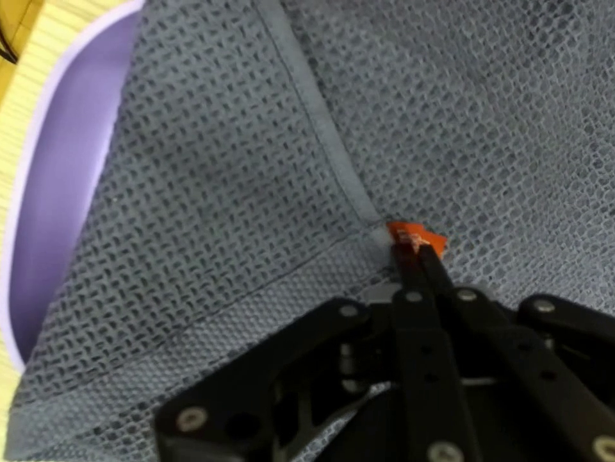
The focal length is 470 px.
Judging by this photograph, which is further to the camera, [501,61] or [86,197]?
[86,197]

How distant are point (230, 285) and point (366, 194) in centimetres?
6.0

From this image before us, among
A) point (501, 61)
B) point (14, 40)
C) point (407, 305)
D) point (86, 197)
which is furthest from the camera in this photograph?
point (14, 40)

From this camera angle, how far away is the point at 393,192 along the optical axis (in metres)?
0.173

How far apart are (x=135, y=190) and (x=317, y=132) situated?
65 mm

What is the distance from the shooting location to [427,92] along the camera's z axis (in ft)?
0.540

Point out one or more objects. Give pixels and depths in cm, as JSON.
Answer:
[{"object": "grey towel", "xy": [221, 211], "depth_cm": 16.7}]

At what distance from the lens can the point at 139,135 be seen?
155mm

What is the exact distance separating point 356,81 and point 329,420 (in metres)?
0.110

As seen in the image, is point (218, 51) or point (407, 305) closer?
point (407, 305)

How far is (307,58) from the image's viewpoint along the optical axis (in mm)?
159

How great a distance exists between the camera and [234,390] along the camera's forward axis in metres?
0.092

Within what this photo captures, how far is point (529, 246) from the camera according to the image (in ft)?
0.625

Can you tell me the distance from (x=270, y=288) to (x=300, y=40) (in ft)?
0.293

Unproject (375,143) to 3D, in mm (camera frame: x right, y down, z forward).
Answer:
(25, -32, 169)

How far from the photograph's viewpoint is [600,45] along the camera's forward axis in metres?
0.182

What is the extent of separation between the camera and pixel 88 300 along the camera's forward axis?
16.6cm

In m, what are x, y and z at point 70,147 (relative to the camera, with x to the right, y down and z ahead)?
(-0.089, -0.032, 0.181)
